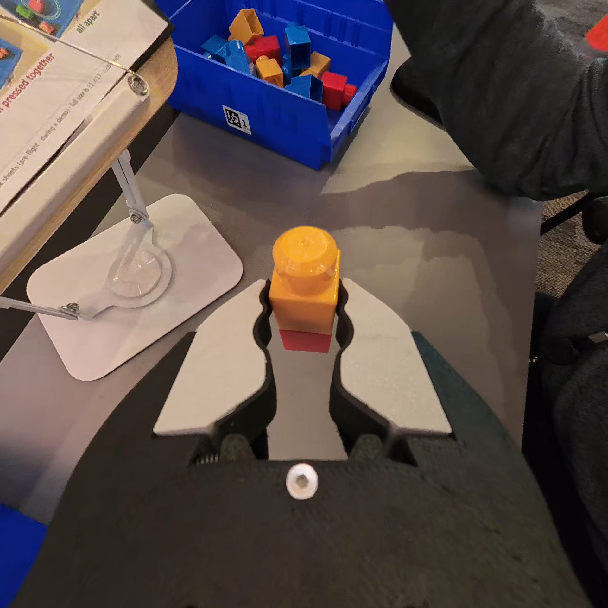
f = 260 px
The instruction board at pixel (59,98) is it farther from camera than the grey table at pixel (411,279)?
nope
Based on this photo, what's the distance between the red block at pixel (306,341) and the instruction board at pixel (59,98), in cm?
21.1 cm
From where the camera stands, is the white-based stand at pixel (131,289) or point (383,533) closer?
point (383,533)
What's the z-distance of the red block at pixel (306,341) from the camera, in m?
0.151 m
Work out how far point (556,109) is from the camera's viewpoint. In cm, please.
26.7 cm
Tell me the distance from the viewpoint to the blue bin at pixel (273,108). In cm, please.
31.3 cm
